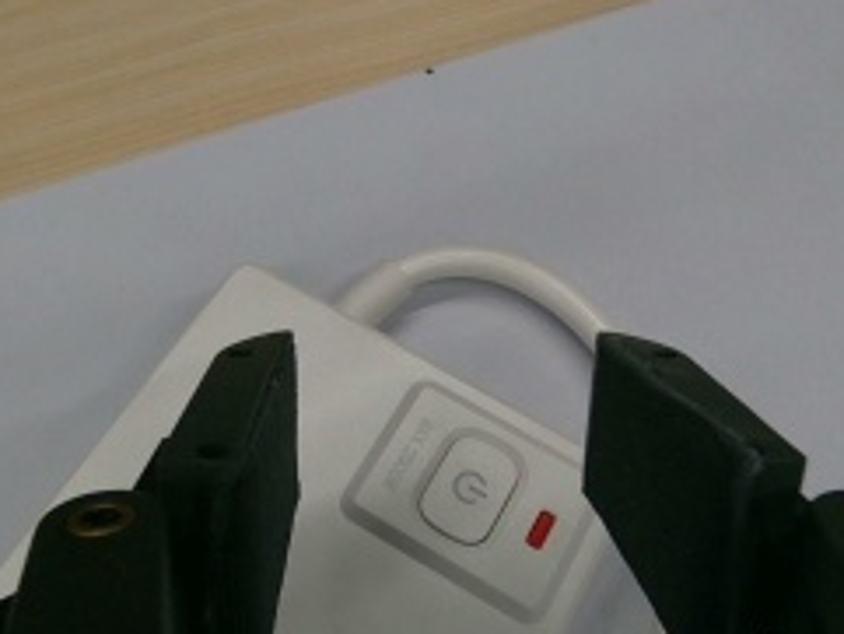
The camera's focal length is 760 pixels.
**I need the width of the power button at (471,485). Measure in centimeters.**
1.3 centimeters

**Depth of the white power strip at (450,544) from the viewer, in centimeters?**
12.7 centimeters

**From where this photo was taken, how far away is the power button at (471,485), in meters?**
0.131 meters

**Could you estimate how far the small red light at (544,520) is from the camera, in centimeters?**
12.9 centimeters

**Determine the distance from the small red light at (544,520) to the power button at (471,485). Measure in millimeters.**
14 millimeters

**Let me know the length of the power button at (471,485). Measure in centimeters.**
1.8 centimeters

